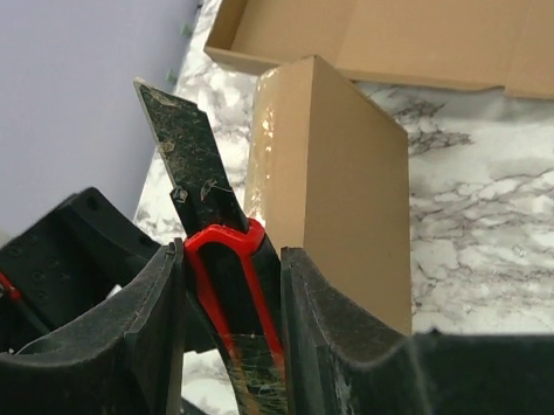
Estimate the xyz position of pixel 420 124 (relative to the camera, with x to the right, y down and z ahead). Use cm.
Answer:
(15.7, -9.1, 50.6)

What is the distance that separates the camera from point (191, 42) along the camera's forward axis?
2.791 ft

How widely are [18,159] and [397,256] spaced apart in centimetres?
59.8

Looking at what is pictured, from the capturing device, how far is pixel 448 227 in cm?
45.7

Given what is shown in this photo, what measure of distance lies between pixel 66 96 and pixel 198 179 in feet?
2.378

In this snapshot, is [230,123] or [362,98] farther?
[230,123]

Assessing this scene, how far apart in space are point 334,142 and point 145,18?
0.619 m

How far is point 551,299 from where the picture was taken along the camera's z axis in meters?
0.388

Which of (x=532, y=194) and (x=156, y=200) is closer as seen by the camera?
(x=532, y=194)

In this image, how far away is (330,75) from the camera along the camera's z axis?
39.0 centimetres

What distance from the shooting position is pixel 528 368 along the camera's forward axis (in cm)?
3.3

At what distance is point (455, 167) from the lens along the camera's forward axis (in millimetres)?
469

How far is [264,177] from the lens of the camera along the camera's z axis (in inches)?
14.73

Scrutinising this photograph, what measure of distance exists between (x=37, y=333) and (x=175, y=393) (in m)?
0.117

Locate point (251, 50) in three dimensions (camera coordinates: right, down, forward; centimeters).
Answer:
(-3.5, -21.9, 63.5)

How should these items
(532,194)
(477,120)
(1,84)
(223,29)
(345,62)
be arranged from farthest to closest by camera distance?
(1,84), (223,29), (345,62), (477,120), (532,194)

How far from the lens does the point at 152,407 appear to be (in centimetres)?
9.0

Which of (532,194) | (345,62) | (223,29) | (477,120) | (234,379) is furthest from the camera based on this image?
(223,29)

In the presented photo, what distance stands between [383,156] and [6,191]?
0.584 m

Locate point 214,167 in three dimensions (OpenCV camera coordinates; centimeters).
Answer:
(-1.8, -1.2, 13.2)

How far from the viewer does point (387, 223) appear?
0.443 metres

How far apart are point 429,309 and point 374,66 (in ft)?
0.856

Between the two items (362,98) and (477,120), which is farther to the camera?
(477,120)
